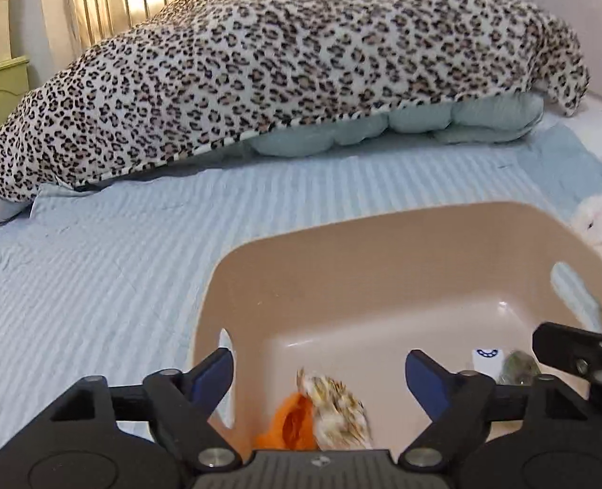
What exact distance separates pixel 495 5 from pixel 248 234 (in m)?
0.671

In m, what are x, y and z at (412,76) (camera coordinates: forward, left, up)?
(0.593, -0.206, 0.323)

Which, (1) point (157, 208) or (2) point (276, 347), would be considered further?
(1) point (157, 208)

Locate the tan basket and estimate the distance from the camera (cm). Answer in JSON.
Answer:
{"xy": [395, 225], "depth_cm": 29.0}

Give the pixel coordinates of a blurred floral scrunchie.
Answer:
(337, 409)

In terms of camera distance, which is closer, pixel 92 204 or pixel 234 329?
pixel 234 329

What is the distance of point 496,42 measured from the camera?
1.757 ft

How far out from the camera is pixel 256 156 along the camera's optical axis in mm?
718

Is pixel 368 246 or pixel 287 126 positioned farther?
pixel 287 126

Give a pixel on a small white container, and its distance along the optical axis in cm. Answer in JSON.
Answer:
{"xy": [485, 358], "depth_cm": 26.3}

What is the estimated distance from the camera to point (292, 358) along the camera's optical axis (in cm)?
31.6

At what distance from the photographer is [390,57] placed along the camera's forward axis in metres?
0.576

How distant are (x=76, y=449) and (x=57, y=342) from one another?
40.0cm

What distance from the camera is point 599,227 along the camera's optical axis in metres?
0.298

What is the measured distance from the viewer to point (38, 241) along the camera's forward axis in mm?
572

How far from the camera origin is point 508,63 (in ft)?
1.784

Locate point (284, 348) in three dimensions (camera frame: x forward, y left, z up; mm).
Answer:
(326, 16, -98)

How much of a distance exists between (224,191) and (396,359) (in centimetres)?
43.4

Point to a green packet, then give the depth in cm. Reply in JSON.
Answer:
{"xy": [519, 366], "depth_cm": 22.7}

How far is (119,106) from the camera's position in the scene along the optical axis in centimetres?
63.9

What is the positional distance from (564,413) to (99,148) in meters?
0.836
